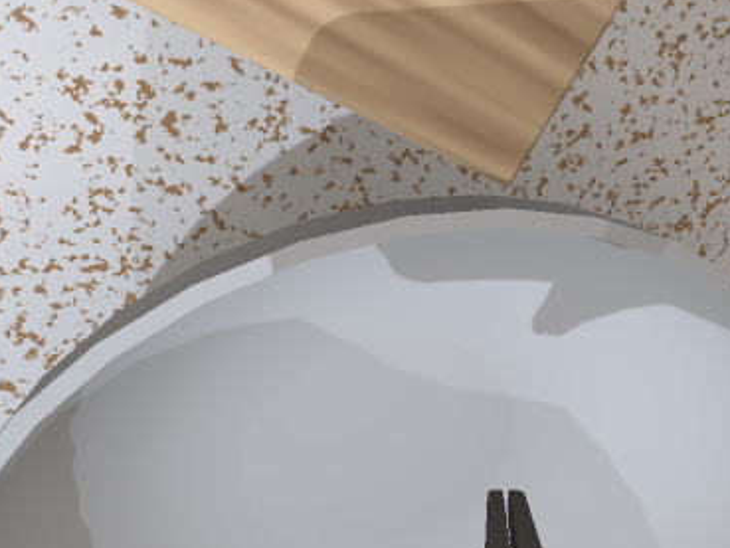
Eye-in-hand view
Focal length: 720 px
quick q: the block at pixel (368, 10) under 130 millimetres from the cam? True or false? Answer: True
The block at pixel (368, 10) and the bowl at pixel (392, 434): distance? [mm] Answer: 114
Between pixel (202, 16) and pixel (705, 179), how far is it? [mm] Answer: 127
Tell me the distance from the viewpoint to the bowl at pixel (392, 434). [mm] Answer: 175
